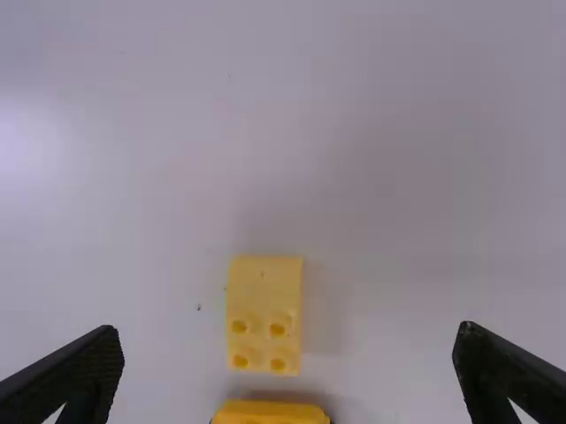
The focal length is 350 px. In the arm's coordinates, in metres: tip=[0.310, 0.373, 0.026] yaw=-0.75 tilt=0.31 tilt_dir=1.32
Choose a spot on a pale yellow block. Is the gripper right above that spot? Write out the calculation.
Pale yellow block: at (263, 309)
Spot straight below the gripper: (302, 285)
Gap right in the picture: about -0.015 m
Gap up in the picture: about -0.010 m
Picture right, in the arm's axes = (cos(yaw), sin(yaw)) = (cos(-0.75), sin(-0.75)) = (0.732, -0.682)
Picture up, in the arm's axes = (-sin(yaw), cos(yaw)) = (0.682, 0.732)
Move = gap right * picture right + gap up * picture up = -0.015 * (0.732, -0.682) + (-0.010) * (0.682, 0.732) = (-0.018, 0.003) m
New position = tip + move = (0.310, 0.373) + (-0.018, 0.003) = (0.292, 0.376) m
Distance to move = sqrt((-0.018)^2 + 0.003^2) = 0.018 m
Lined up (within 0.02 m)? 0.018 < 0.02, so yes
